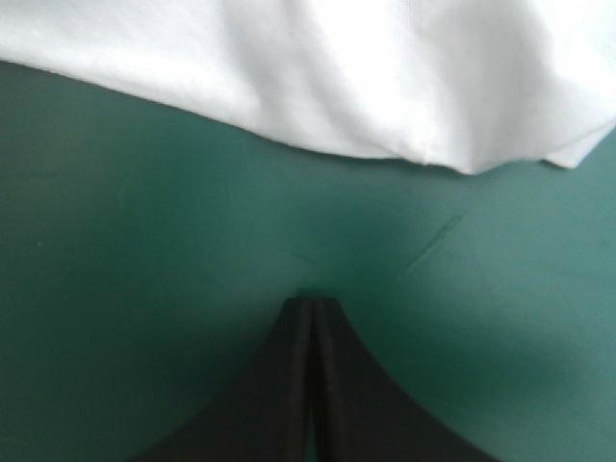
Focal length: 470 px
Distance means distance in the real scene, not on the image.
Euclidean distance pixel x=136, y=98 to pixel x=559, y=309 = 12 centimeters.
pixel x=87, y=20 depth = 12 centimeters.
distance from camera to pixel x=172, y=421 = 13 centimeters.
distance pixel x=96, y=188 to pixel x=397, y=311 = 9 centimeters.
